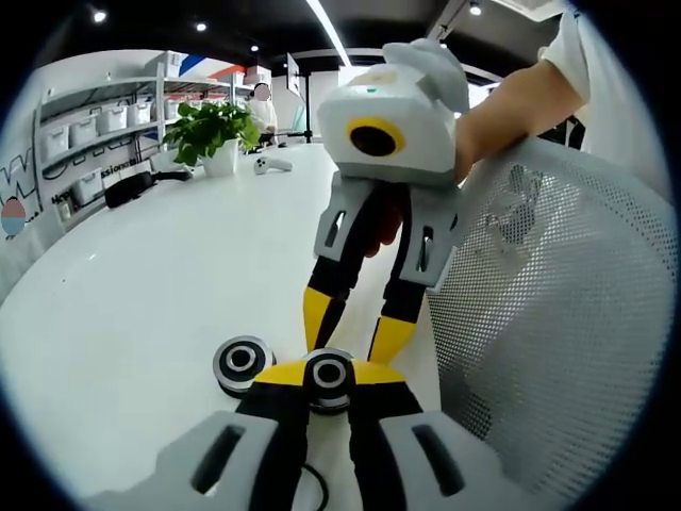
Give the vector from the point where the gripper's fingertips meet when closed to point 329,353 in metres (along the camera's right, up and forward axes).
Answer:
(-0.008, -0.001, 0.018)

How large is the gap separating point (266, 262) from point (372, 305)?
12.9 centimetres

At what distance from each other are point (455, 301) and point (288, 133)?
207.1 centimetres

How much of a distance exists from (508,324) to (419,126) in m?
0.155

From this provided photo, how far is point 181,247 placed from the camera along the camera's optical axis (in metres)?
0.276

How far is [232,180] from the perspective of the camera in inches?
24.33

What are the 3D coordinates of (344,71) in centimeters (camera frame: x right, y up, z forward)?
(20.1, 454.2, 405.8)

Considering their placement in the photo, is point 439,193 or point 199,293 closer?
point 439,193

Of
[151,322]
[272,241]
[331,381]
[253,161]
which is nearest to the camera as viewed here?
[331,381]

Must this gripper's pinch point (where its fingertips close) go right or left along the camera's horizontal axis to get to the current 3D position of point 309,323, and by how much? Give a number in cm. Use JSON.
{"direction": "left", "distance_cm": 2.2}

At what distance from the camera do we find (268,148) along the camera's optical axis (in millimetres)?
1455

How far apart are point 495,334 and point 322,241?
15.5cm

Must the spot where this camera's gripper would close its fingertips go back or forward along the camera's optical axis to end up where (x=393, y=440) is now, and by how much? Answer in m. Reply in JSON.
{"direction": "back", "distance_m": 0.066}

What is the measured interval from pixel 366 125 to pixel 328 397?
0.141 metres

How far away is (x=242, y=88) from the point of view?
2.761m

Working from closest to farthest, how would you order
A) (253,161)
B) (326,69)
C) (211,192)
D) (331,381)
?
(331,381)
(211,192)
(253,161)
(326,69)

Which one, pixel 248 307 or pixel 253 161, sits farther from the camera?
pixel 253 161

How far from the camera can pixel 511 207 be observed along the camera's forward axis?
162 mm

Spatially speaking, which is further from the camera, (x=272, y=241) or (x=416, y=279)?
(x=272, y=241)

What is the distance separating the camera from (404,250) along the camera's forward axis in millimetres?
129

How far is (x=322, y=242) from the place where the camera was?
0.153 m

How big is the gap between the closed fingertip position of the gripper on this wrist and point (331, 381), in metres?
0.014

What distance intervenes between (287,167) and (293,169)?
32mm

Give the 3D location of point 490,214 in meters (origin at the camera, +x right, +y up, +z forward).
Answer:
(0.156, 0.045, 0.187)

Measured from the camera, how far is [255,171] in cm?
65.7

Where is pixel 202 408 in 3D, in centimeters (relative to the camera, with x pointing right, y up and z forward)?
(-8.8, -9.8, 10.5)

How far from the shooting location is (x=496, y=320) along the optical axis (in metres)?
0.144
